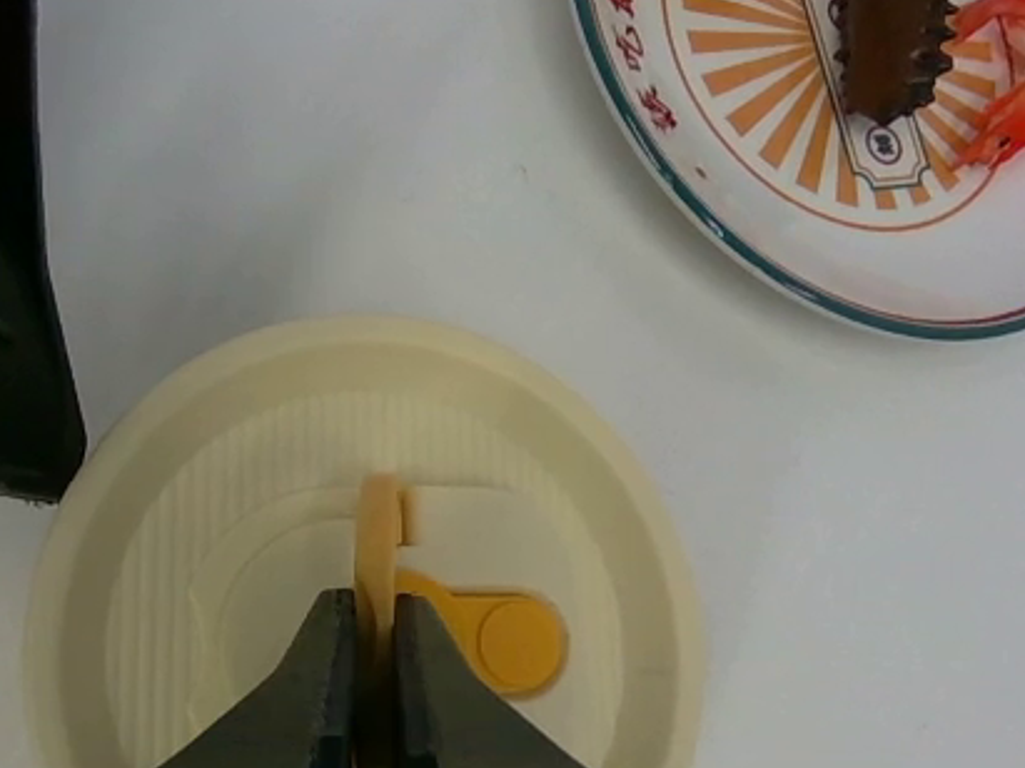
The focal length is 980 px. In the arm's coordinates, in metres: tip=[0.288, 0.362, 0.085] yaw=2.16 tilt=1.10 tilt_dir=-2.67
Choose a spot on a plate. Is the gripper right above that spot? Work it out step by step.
Plate: at (707, 21)
Spot straight below the gripper: (375, 619)
Error right in the image ~ 0.113 m
Error up in the image ~ 0.177 m
Image right, in the arm's axes = (cos(yaw), sin(yaw)) = (cos(2.16), sin(2.16)) = (-0.556, 0.831)
Image up, in the arm's axes = (-sin(yaw), cos(yaw)) = (-0.831, -0.556)
Move = error right * image right + error up * image up = 0.113 * (-0.556, 0.831) + 0.177 * (-0.831, -0.556) = (-0.210, -0.005) m
Target = tip + move = (0.288, 0.362) + (-0.210, -0.005) = (0.078, 0.357) m
Length of the move = sqrt((-0.210)**2 + (-0.005)**2) = 0.210 m
Lined up (within 0.02 m)? 0.210 >= 0.02, so no
